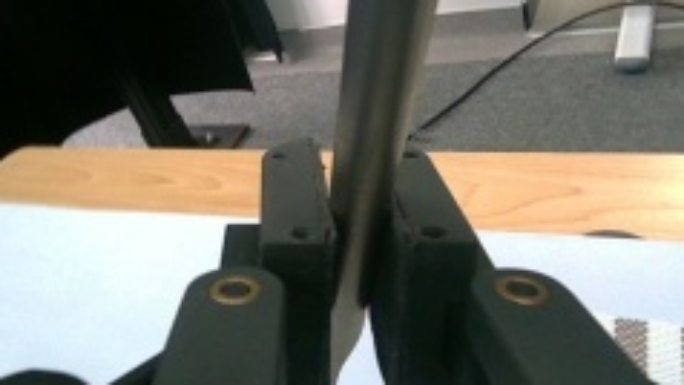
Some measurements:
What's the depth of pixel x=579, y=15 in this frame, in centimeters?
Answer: 166.9 cm
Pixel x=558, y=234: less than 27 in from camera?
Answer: yep
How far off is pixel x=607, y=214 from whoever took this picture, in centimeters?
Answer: 33.6 cm
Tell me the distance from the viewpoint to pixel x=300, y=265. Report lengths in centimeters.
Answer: 7.9 cm
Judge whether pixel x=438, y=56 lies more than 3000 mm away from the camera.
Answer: nope
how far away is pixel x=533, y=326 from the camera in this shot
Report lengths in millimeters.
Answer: 68 mm
